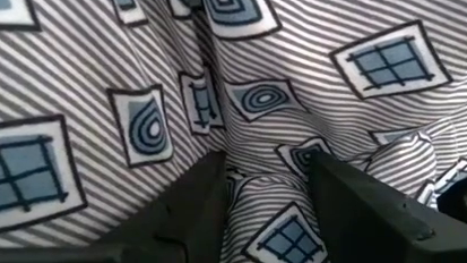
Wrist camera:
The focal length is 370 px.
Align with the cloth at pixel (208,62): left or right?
left
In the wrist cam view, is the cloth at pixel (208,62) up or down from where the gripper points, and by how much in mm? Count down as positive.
-34
